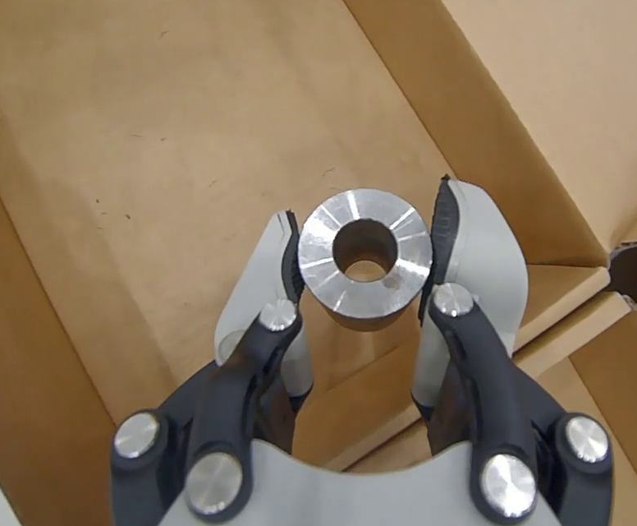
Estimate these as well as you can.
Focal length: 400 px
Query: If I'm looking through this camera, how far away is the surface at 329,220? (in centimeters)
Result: 11 centimeters
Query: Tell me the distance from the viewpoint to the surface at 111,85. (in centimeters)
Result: 20 centimeters
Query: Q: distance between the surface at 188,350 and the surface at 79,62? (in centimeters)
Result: 16 centimeters
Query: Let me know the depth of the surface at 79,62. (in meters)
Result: 0.20 meters
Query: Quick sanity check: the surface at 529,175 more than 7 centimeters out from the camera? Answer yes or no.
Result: yes
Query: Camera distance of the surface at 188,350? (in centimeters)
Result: 20 centimeters
